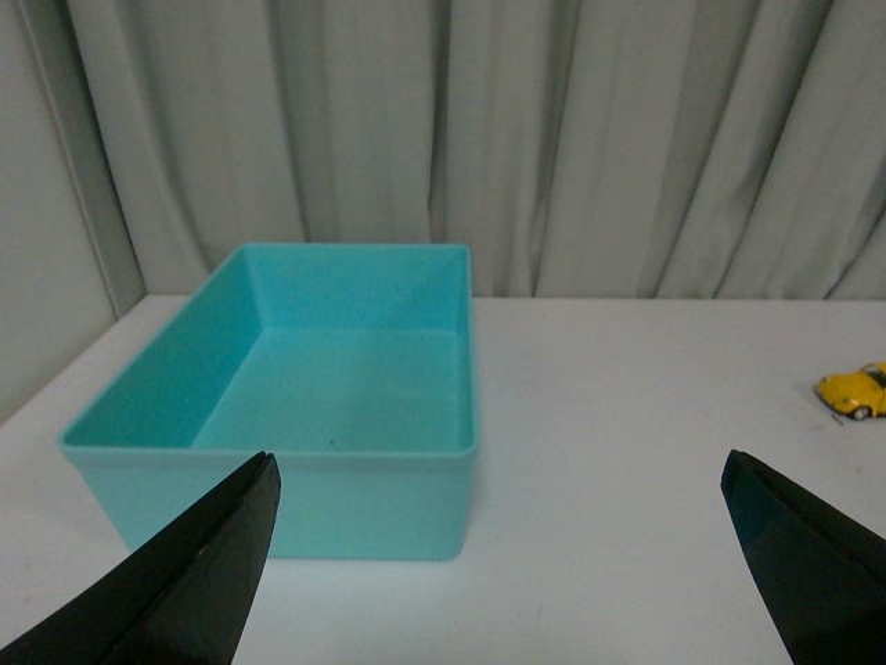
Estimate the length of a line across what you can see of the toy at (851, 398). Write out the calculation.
Real size ≈ 4.5 cm
Edges: (849, 371), (854, 418)
Size in pixels = √((854 - 849)² + (418 - 371)²) = 47 px
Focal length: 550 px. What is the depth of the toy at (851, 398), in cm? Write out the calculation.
Distance from the camera = focal length × real size / size in pixels = 550 × 4.5 / 47 = 52.7 cm
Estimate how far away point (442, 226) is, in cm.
61.9
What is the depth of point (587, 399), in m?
0.540
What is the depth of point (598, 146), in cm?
57.3
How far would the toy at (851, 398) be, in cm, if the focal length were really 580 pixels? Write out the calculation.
Distance from the camera = focal length × real size / size in pixels = 580 × 4.5 / 47 = 55.5 cm
